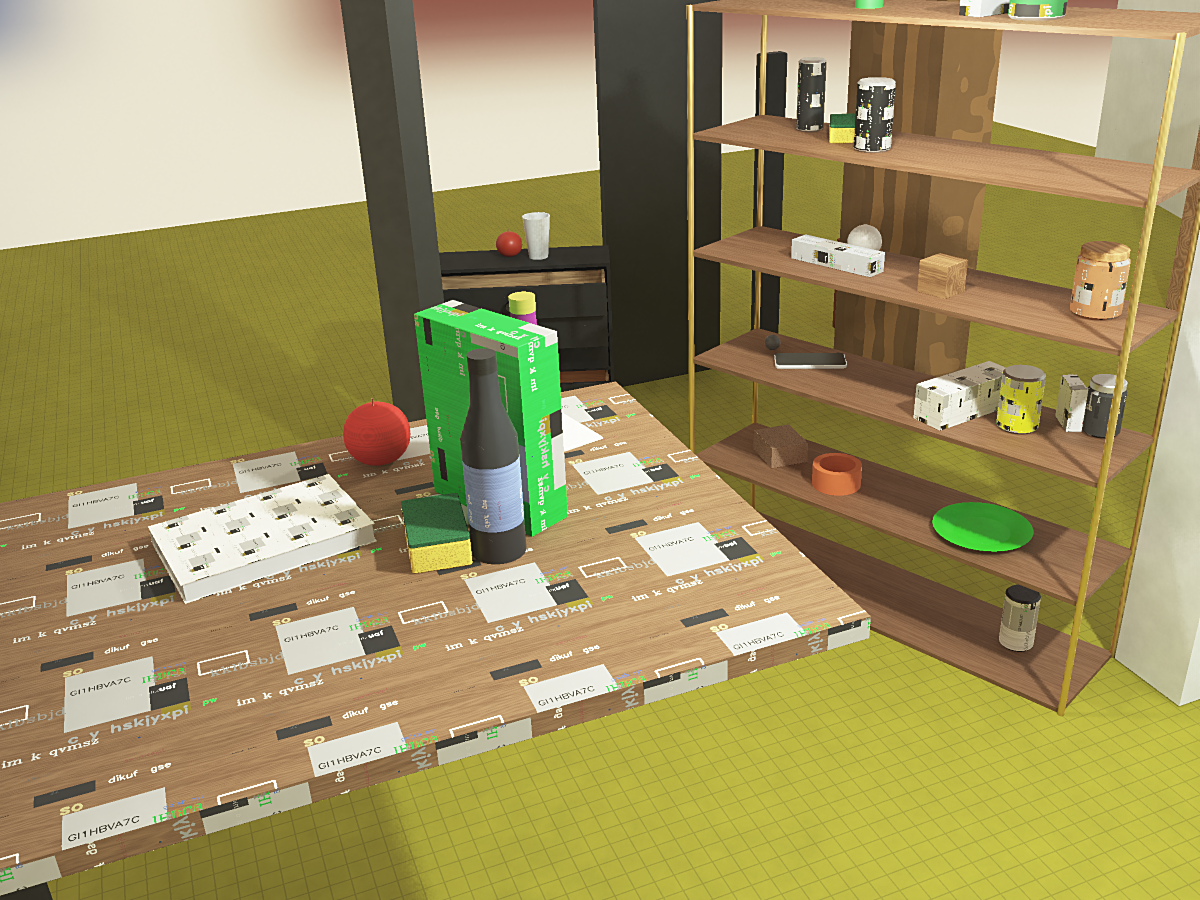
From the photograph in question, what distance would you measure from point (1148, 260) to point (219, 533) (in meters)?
4.168

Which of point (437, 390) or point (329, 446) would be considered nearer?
point (437, 390)

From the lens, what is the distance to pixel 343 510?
51.69 inches

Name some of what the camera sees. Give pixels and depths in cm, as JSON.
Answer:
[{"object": "sponge", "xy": [436, 533], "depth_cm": 123.0}, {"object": "bottle", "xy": [491, 467], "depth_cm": 118.9}]

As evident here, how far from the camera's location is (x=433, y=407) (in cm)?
133.0

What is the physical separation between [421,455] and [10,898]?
2.452 feet

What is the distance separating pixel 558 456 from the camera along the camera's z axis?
128.4cm

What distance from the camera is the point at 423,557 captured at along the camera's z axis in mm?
1223

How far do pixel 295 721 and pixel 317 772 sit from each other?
7.4 cm

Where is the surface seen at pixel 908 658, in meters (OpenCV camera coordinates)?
(0.619, 0.418, 2.321)

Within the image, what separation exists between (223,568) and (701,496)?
53.8 cm

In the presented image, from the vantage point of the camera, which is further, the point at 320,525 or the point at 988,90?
the point at 988,90

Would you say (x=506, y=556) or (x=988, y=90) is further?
(x=988, y=90)

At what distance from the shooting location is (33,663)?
1.115 metres

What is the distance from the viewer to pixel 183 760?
38.70 inches

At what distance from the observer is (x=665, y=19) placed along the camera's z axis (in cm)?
315.6

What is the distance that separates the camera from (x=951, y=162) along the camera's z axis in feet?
6.526

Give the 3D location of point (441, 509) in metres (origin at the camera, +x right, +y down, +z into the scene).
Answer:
(-0.175, 0.066, 1.276)
